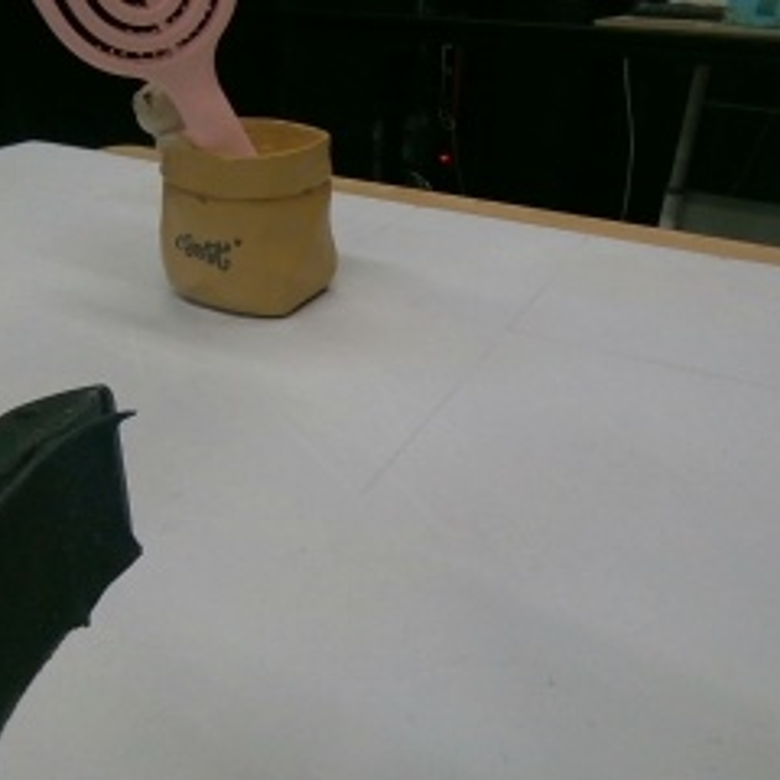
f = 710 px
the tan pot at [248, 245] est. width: 7.6 cm
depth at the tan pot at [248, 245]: 31.3 cm
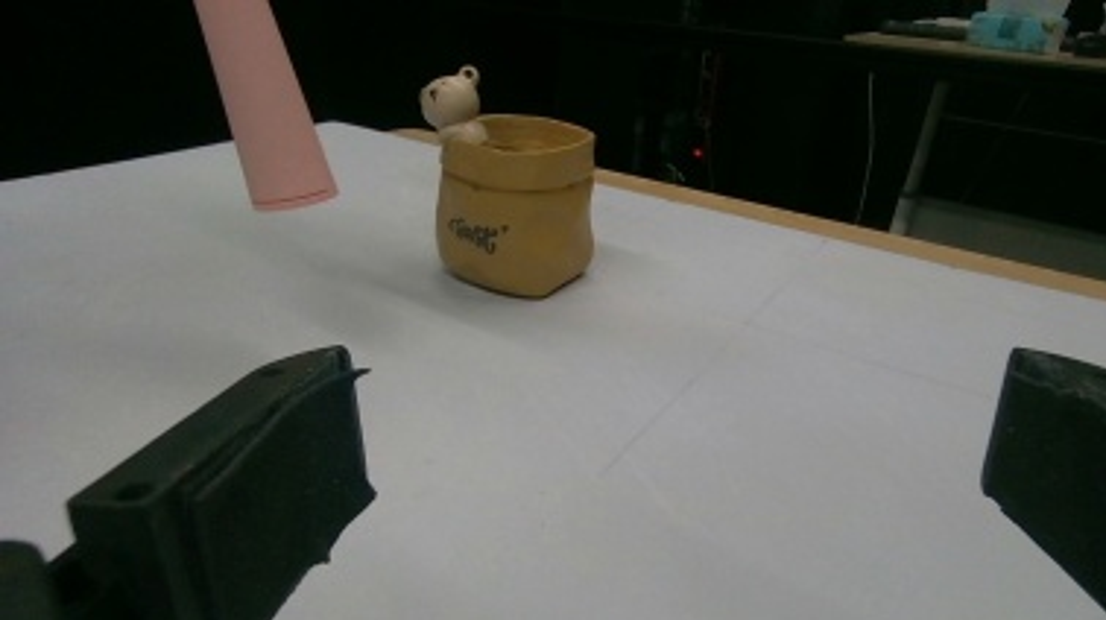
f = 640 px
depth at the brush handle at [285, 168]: 23.6 cm
